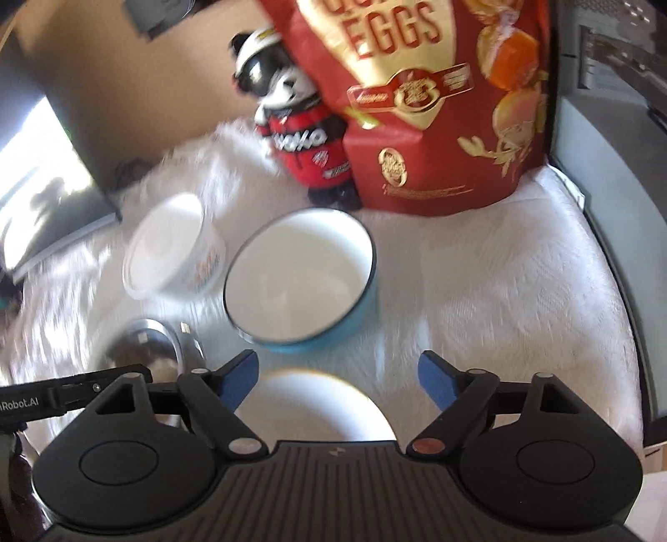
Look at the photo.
**What's the distance to the red jacket located at [292, 121] from the camera position?**
Roughly 277 mm.

**Which is the far one, the white paper bowl located at [171, 250] or the surface at [433, 55]?**
The white paper bowl located at [171, 250].

**From the camera, how far is the steel bowl located at [146, 346]?**
Roughly 309 mm.

